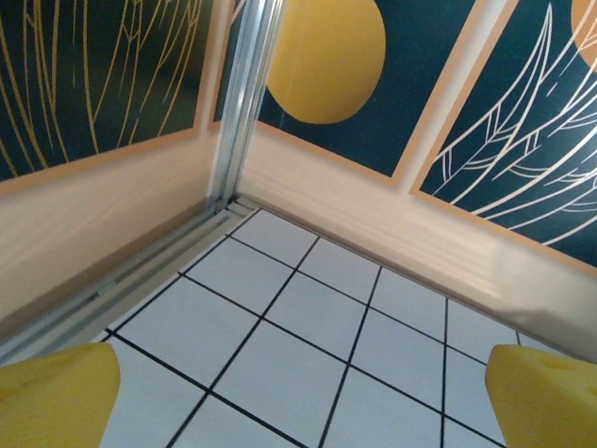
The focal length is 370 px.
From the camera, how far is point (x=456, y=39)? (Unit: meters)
~0.437 m
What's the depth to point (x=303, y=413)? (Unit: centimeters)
~31.2 cm
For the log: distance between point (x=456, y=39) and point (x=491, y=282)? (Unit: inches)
~12.9 in
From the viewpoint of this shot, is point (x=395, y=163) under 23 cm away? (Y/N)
N
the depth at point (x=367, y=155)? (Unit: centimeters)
~52.5 cm
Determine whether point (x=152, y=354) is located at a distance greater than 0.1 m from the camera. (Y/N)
Y
